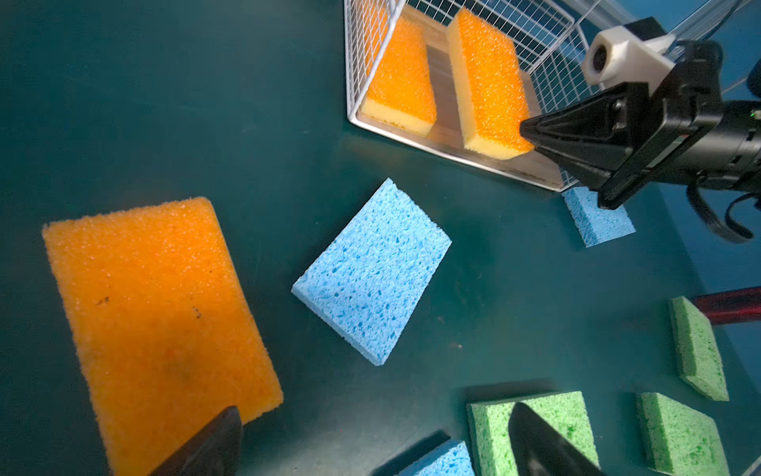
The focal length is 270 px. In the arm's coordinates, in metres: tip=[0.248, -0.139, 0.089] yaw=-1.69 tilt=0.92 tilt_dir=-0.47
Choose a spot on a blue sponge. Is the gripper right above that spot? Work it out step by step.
Blue sponge: pixel (363, 285)
Going straight down, the gripper lands at: (316, 403)
Offset right in the image ≈ 0.023 m
Offset up in the image ≈ 0.068 m
Image right, in the arm's axes = (cos(yaw), sin(yaw)) = (cos(-1.69), sin(-1.69)) = (-0.119, -0.993)
Image up, in the arm's axes = (-sin(yaw), cos(yaw)) = (0.993, -0.119)
Move = offset right × image right + offset up × image up = 0.023 × (-0.119, -0.993) + 0.068 × (0.993, -0.119) = (0.065, -0.031) m
New position = tip + move = (0.248, -0.139) + (0.065, -0.031) = (0.313, -0.170) m
Distance to move = √(0.065² + (-0.031)²) = 0.072 m
Lined up (within 0.02 m)? 0.072 ≥ 0.02, so no
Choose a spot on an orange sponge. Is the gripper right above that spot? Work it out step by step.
Orange sponge: pixel (173, 352)
Going straight down, the gripper lands at: (316, 403)
Offset right in the image ≈ -0.075 m
Offset up in the image ≈ 0.024 m
Image right, in the arm's axes = (cos(yaw), sin(yaw)) = (cos(-1.69), sin(-1.69)) = (-0.119, -0.993)
Image up, in the arm's axes = (-sin(yaw), cos(yaw)) = (0.993, -0.119)
Move = offset right × image right + offset up × image up = -0.075 × (-0.119, -0.993) + 0.024 × (0.993, -0.119) = (0.033, 0.072) m
New position = tip + move = (0.248, -0.139) + (0.033, 0.072) = (0.281, -0.067) m
Distance to move = √(0.033² + 0.072²) = 0.079 m
Lined up (within 0.02 m)? 0.079 ≥ 0.02, so no
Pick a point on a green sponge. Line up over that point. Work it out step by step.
Green sponge: pixel (561, 409)
Going straight down, the gripper lands at: (316, 403)
Offset right in the image ≈ 0.200 m
Offset up in the image ≈ -0.010 m
Image right, in the arm's axes = (cos(yaw), sin(yaw)) = (cos(-1.69), sin(-1.69)) = (-0.119, -0.993)
Image up, in the arm's axes = (-sin(yaw), cos(yaw)) = (0.993, -0.119)
Move = offset right × image right + offset up × image up = 0.200 × (-0.119, -0.993) + (-0.010) × (0.993, -0.119) = (-0.034, -0.197) m
New position = tip + move = (0.248, -0.139) + (-0.034, -0.197) = (0.214, -0.336) m
Distance to move = √((-0.034)² + (-0.197)²) = 0.200 m
Already lined up (within 0.02 m)? 0.200 ≥ 0.02, so no
